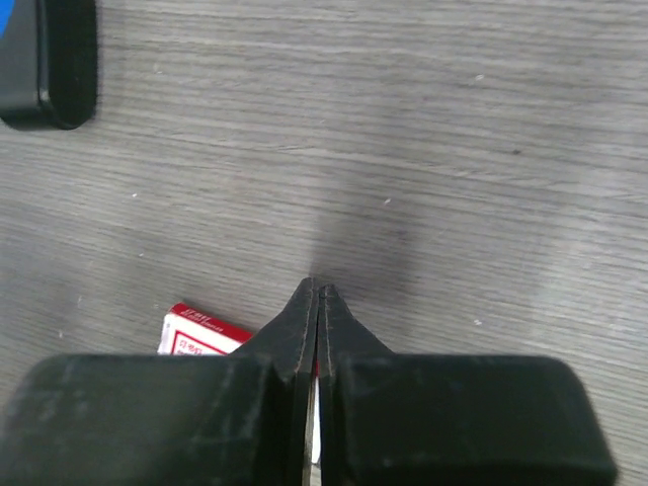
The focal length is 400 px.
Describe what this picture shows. A dark two-fingered gripper hovers over a grey wood-grain surface, partly covering a red-and-white item, with a black and blue object at the top left corner.
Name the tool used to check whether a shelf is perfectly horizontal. A spirit level.
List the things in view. A dark gripper, a red-and-white item, a black object with some blue, and a grey wood-grain surface.
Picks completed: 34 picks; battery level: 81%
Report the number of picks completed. 34 picks have been completed.
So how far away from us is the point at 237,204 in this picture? 15.6 cm.
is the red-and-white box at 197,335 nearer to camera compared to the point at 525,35 Nope.
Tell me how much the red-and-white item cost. Can't tell from the photo.
